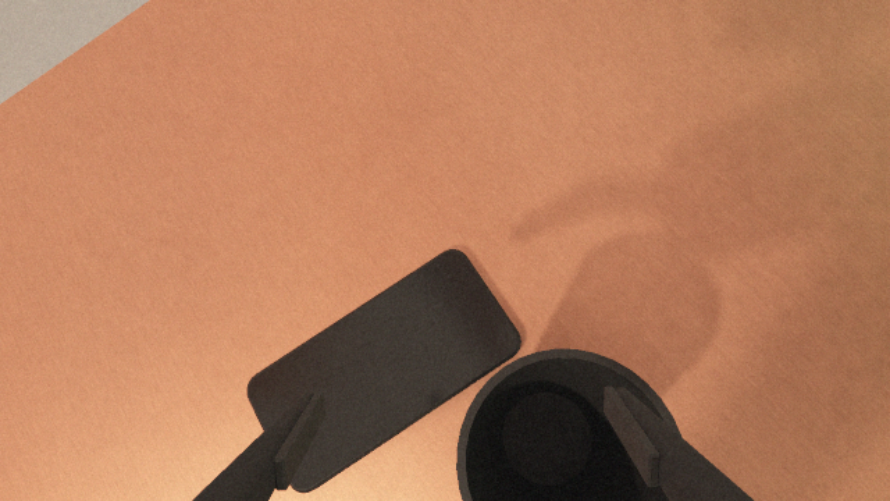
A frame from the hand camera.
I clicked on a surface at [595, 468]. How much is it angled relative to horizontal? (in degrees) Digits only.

84

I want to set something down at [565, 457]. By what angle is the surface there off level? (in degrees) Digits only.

0

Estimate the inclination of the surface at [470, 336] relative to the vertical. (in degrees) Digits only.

90

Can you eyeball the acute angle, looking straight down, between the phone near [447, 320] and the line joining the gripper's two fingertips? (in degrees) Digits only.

32

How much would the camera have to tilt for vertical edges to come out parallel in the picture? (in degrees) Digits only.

73

